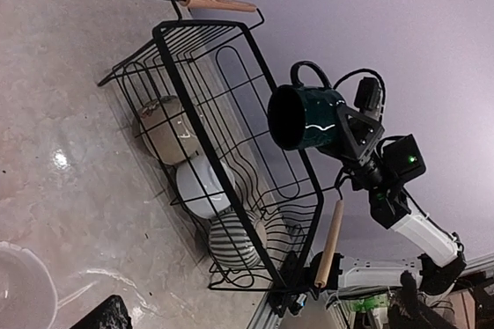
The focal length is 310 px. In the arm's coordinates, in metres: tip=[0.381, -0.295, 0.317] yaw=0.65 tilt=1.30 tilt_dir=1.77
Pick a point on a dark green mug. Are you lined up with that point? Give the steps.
Dark green mug: pixel (302, 114)
Spot straight below the gripper: (37, 305)
Error right in the picture ≈ 0.197 m
Error up in the picture ≈ 0.258 m
Picture right, in the arm's axes = (cos(yaw), sin(yaw)) = (cos(0.65), sin(0.65)) = (0.796, 0.605)
Picture up, in the arm's axes = (-sin(yaw), cos(yaw)) = (-0.605, 0.796)
Move = error right × picture right + error up × picture up = 0.197 × (0.796, 0.605) + 0.258 × (-0.605, 0.796) = (0.001, 0.325) m
Target = tip + move = (0.381, -0.295) + (0.001, 0.325) = (0.382, 0.030) m
Length of the move = √(0.001² + 0.325²) = 0.325 m
Lined up (within 0.02 m)? 0.325 ≥ 0.02, so no
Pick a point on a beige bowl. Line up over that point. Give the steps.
Beige bowl: pixel (167, 156)
Spot straight below the gripper: (37, 305)
Error right in the picture ≈ 0.160 m
Error up in the picture ≈ 0.255 m
Picture right, in the arm's axes = (cos(yaw), sin(yaw)) = (cos(0.65), sin(0.65)) = (0.796, 0.605)
Picture up, in the arm's axes = (-sin(yaw), cos(yaw)) = (-0.605, 0.796)
Move = error right × picture right + error up × picture up = 0.160 × (0.796, 0.605) + 0.255 × (-0.605, 0.796) = (-0.027, 0.300) m
Target = tip + move = (0.381, -0.295) + (-0.027, 0.300) = (0.354, 0.005) m
Length of the move = √((-0.027)² + 0.300²) = 0.301 m
Lined up before moving (within 0.02 m)? 0.301 ≥ 0.02, so no
